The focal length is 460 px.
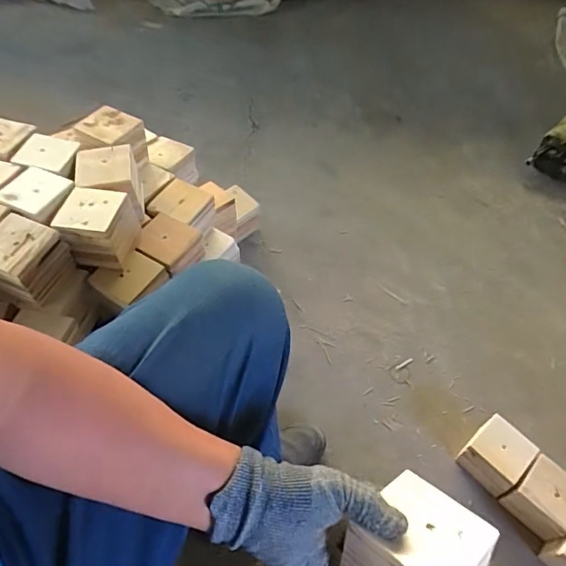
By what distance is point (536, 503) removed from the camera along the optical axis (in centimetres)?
75.9

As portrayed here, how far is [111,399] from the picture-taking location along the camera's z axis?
0.367m

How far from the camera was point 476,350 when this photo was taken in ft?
3.363

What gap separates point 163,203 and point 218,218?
0.193 meters

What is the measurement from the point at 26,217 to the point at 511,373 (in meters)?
0.987

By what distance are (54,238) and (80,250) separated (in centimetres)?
4.4

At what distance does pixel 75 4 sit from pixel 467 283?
7.243 ft

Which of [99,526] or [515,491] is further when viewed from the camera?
[515,491]

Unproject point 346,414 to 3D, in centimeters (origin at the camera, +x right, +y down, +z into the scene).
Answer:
(12.8, 26.5, 91.6)

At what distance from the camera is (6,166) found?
766 millimetres

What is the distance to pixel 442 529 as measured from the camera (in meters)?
0.385

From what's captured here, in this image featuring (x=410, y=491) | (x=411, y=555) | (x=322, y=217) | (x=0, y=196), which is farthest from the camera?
(x=322, y=217)

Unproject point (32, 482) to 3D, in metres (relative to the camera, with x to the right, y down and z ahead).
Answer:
(-0.195, 0.155, 0.354)

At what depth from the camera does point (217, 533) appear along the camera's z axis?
368 millimetres

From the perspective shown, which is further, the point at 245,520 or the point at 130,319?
the point at 130,319

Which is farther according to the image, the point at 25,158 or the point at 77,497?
the point at 25,158

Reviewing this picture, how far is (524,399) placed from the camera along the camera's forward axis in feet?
3.151

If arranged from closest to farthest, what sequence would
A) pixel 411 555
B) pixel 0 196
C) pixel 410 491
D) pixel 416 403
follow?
pixel 411 555 < pixel 410 491 < pixel 0 196 < pixel 416 403

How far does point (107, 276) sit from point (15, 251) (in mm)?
136

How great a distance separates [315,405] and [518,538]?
1.354 ft

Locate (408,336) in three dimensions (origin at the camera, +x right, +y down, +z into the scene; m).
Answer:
(0.285, 0.122, 1.030)

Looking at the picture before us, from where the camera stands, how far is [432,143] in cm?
162.5

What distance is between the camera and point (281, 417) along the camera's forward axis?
2.763 ft
